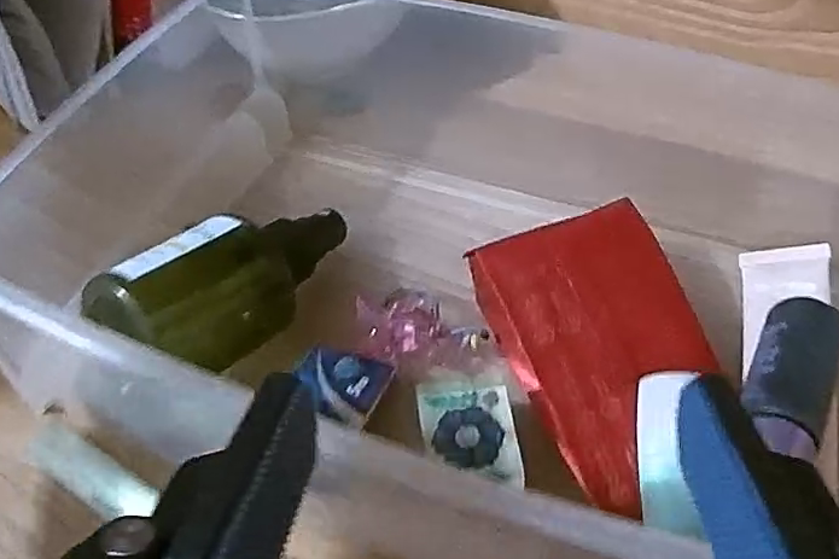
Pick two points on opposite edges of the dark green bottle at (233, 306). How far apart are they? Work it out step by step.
Real size ≈ 3.9 cm
Edge pixels: (192, 227), (256, 350)
Size in pixels = √((256 - 192)² + (350 - 227)²) = 139 px
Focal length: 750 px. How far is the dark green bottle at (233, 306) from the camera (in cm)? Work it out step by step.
Distance from the camera = focal length × real size / size in pixels = 750 × 3.9 / 139 = 21.0 cm
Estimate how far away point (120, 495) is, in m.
0.177
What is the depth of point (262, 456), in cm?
8.6
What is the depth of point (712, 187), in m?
0.254
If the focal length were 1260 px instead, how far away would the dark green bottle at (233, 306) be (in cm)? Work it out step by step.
Distance from the camera = focal length × real size / size in pixels = 1260 × 3.9 / 139 = 35.4 cm
